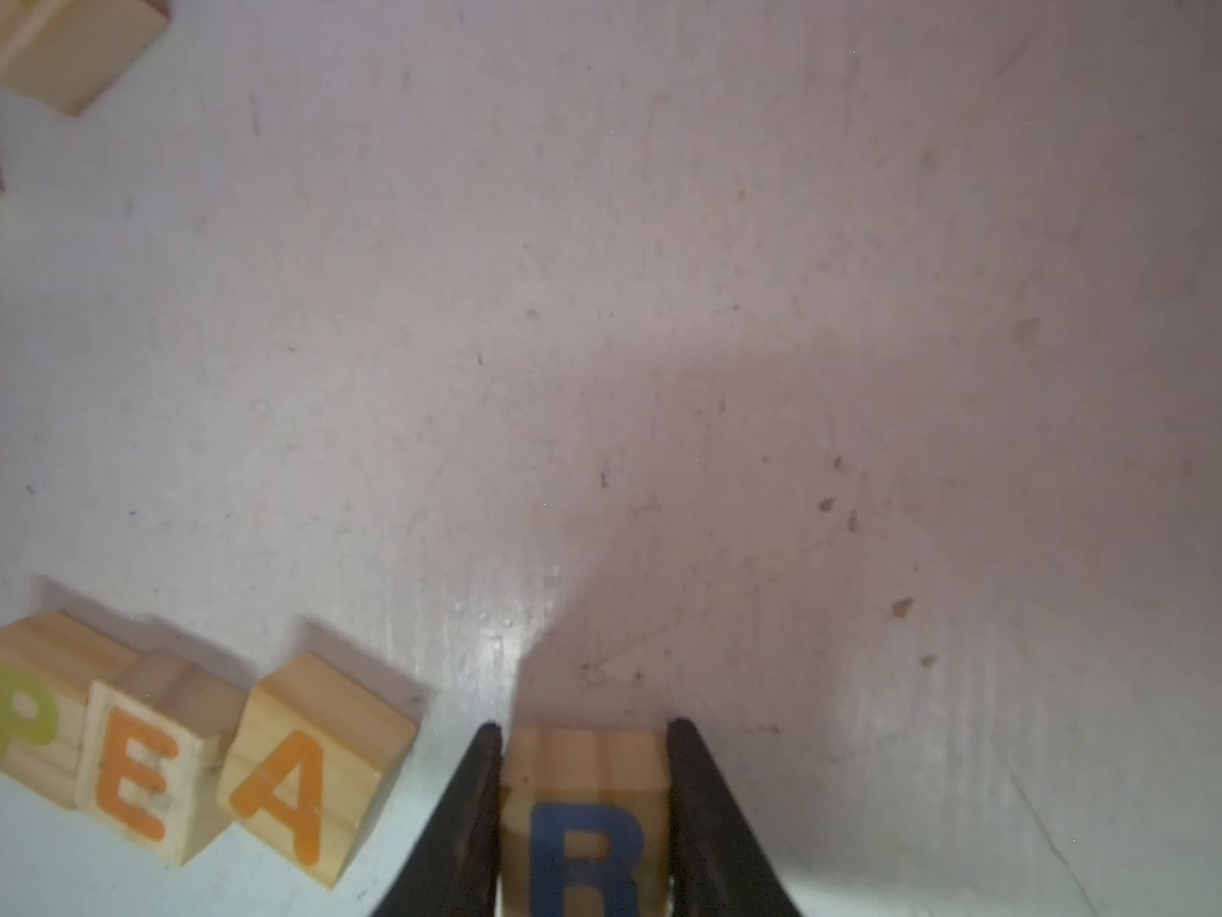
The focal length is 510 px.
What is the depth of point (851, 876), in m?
0.100
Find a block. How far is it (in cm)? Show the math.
Position in the image: (323, 740)
Opposite edges: (239, 727), (373, 799)
Size in pixels = √((373 − 239)² + (799 − 727)²) = 152 px
Actual size ≈ 3.2 cm
Depth = focal length × actual size ÷ size in pixels = 510 × 3.2 ÷ 152 = 10.7 cm
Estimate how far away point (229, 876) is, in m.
0.129
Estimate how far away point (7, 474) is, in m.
0.125
